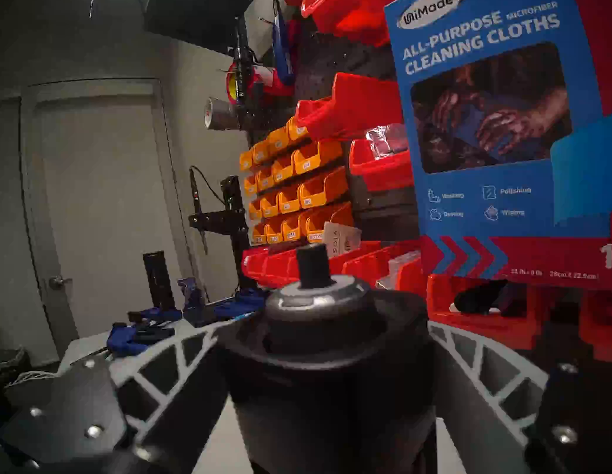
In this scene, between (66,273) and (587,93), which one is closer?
(587,93)

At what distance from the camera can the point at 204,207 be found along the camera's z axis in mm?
1877

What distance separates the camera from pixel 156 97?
7.358 feet

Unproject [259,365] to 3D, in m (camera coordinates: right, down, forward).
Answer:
(-0.013, 0.035, 0.077)

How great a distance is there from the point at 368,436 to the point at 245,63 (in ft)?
2.476

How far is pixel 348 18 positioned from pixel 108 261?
7.549 feet

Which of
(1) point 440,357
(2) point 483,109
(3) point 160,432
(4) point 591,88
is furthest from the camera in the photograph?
(2) point 483,109

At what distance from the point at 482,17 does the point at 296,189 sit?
1.853 ft

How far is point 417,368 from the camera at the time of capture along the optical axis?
83 millimetres

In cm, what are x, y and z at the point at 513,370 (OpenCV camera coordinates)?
(5.8, 3.7, 6.9)

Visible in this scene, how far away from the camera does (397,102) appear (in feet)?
1.512

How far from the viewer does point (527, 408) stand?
2.46 inches

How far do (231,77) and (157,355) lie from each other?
865 mm

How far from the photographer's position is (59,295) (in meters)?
1.829

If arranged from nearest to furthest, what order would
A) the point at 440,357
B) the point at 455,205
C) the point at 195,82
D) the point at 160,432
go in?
the point at 160,432 < the point at 440,357 < the point at 455,205 < the point at 195,82

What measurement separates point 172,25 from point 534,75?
3.386 ft

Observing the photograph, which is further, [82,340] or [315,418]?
[82,340]

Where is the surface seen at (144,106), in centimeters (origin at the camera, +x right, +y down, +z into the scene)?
(-130.7, -104.6, 221.2)

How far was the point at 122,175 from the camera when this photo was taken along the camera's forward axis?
2118 millimetres

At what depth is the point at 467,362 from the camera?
0.084 metres

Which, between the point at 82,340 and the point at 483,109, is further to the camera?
the point at 82,340

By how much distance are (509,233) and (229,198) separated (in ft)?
2.520

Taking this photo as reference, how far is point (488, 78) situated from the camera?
6.79 inches
